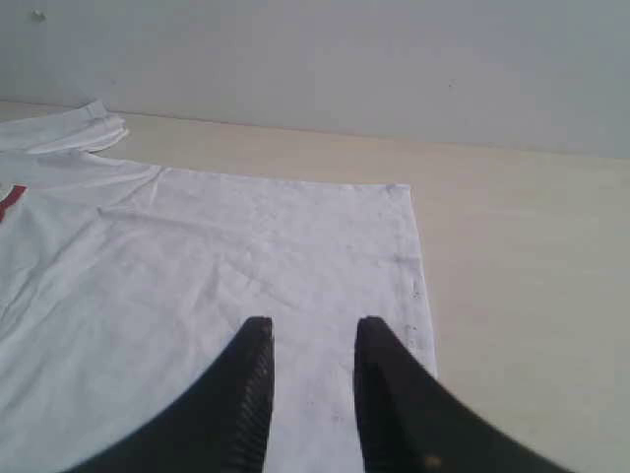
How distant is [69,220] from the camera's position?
470 millimetres

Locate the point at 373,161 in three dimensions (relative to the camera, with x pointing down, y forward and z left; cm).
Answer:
(-7.1, 61.4, -7.6)

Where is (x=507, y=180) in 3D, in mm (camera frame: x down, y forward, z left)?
(-44, 584, -232)

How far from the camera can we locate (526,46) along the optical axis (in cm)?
57.9

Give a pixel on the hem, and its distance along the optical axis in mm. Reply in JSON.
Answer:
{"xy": [412, 256], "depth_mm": 453}

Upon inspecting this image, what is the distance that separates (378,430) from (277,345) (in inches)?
10.83

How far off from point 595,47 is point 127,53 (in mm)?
587

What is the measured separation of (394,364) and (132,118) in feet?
2.209

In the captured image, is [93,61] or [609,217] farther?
[93,61]

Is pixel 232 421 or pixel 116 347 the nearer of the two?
pixel 232 421

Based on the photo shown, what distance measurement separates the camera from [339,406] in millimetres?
319

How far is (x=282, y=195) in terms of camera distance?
531 millimetres

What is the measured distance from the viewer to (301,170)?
58.2cm

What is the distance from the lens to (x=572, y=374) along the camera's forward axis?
35.0 cm

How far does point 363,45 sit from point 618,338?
420 millimetres

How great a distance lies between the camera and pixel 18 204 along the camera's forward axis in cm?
48.6

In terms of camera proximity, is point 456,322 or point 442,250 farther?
point 442,250

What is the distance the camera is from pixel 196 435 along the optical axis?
68 mm
